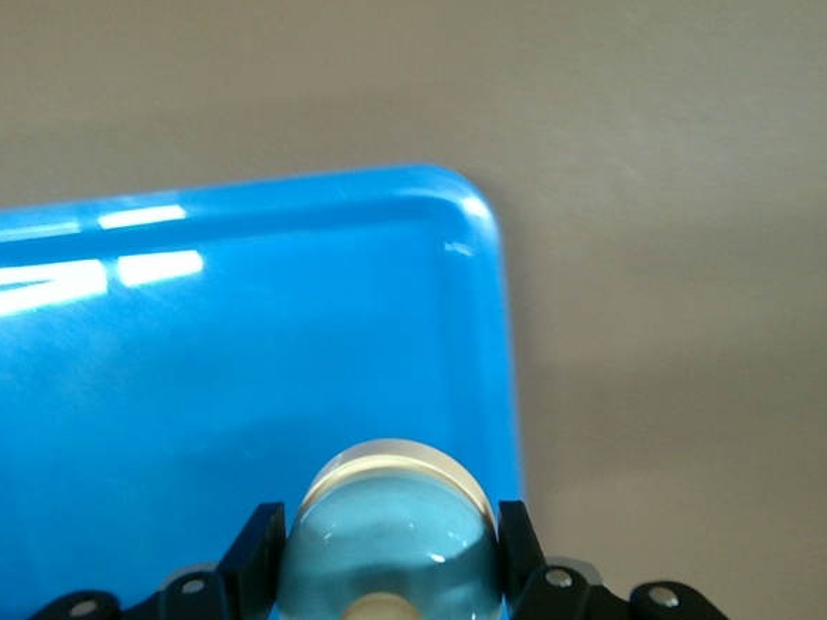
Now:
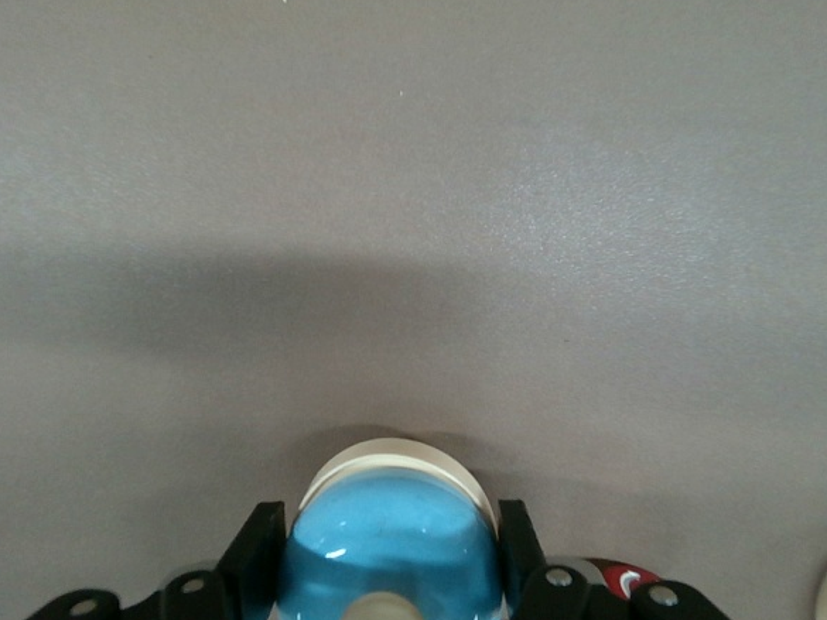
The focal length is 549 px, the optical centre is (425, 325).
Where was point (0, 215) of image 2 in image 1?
[657, 131]
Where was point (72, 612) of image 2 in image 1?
on the gripper
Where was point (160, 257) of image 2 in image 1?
[756, 127]
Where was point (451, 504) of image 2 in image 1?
moved
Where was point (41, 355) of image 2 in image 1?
[696, 208]
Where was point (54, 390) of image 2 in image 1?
[708, 228]
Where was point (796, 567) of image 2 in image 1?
out of view
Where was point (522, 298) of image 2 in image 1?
out of view
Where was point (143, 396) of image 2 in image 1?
[761, 215]
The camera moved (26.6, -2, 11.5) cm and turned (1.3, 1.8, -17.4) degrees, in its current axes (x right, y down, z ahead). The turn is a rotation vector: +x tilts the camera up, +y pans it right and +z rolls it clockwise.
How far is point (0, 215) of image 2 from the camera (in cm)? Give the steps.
Match in image 1: (657, 131)
Lens distortion: small
Without the rotation = (657, 131) rotated by (-1.3, -1.8, 17.4) degrees = (680, 221)
Disparity in x = 680 - 0 = 680 px
Pixels from centre = 680 - 425 = 255 px
Depth = (focal length × move right - pixels from centre × move ahead) / disparity = (549 × 26.6 - 255 × 11.5) / 680 = (14603.4 - 2932.5) / 680 = 11670.9 / 680 = 17.2 cm
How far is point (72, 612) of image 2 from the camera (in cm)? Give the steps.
Match in image 1: it moves with the camera, so can't triangulate
Depth by eye ≈ 10.1 cm
